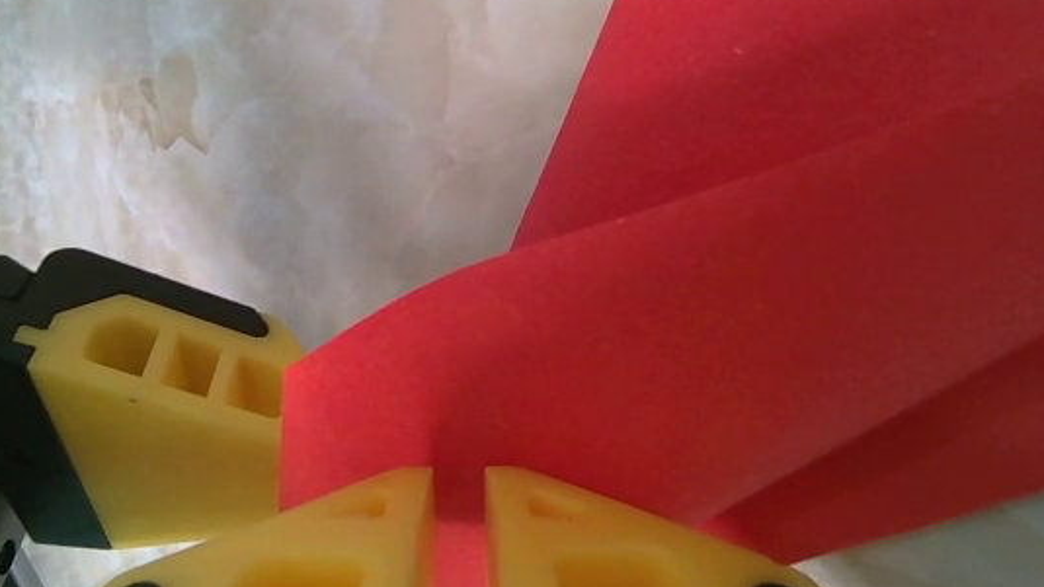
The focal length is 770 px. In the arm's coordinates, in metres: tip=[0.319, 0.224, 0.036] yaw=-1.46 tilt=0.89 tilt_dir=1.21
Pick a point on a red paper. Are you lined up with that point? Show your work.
Red paper: pixel (804, 215)
Spot straight below the gripper: (462, 502)
Gap right in the picture ~ 0.035 m
Gap up in the picture ~ 0.037 m
Picture right, in the arm's axes = (cos(yaw), sin(yaw)) = (cos(-1.46), sin(-1.46)) = (0.111, -0.994)
Picture up, in the arm's axes = (-sin(yaw), cos(yaw)) = (0.994, 0.111)
Move = gap right * picture right + gap up * picture up = 0.035 * (0.111, -0.994) + 0.037 * (0.994, 0.111) = (0.041, -0.031) m
Goal = tip + move = (0.319, 0.224) + (0.041, -0.031) = (0.360, 0.193) m
Length of the move = sqrt(0.041**2 + (-0.031)**2) = 0.051 m
Lined up (within 0.02 m)? 0.051 >= 0.02, so no
